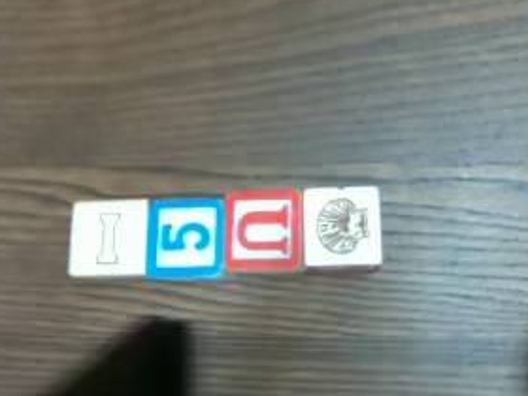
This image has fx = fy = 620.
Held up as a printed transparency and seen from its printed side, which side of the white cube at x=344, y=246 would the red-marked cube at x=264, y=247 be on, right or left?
left

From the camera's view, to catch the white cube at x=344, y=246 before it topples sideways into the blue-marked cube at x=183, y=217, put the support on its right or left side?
left

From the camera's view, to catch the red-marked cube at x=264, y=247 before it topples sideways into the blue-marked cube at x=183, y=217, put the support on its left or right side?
left

